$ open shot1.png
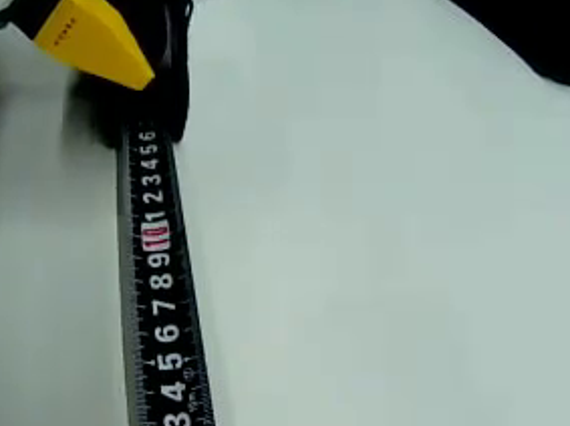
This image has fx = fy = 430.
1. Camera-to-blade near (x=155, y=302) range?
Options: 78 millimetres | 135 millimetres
135 millimetres
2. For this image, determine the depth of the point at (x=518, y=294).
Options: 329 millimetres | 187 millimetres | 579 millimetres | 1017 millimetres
187 millimetres
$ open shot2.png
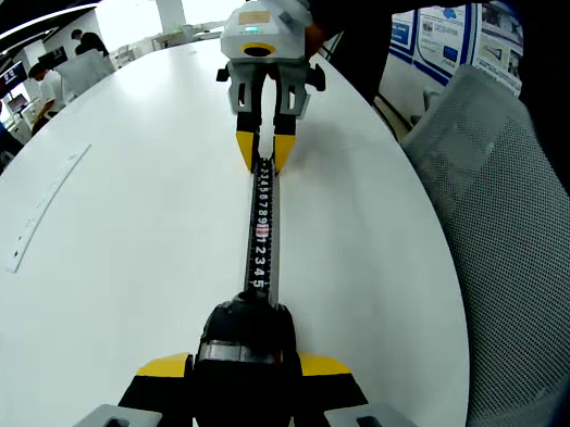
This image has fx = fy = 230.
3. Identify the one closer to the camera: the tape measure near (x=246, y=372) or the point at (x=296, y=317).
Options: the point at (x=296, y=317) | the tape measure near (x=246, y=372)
the tape measure near (x=246, y=372)
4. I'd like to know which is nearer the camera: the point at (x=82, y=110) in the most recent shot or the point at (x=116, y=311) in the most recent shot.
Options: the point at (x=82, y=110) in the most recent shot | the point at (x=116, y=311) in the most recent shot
the point at (x=116, y=311) in the most recent shot
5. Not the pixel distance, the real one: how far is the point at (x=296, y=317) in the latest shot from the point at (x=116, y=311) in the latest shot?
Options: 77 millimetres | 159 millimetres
159 millimetres
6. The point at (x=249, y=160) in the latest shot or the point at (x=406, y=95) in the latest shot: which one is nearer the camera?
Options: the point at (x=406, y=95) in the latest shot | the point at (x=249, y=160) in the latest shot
the point at (x=249, y=160) in the latest shot
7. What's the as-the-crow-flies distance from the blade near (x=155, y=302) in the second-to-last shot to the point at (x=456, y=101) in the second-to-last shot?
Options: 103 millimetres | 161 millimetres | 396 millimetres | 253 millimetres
253 millimetres
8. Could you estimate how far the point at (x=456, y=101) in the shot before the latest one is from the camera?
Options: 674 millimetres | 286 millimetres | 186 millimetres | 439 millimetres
286 millimetres
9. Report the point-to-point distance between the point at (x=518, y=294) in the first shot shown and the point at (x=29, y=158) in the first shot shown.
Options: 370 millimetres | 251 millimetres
251 millimetres
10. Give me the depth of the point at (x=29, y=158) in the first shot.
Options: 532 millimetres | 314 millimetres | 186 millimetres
186 millimetres
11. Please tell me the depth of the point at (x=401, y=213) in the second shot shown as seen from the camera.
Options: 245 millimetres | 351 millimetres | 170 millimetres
245 millimetres
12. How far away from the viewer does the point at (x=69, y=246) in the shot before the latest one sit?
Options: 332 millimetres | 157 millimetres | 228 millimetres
157 millimetres
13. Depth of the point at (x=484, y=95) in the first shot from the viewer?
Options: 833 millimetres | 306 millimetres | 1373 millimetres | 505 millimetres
306 millimetres
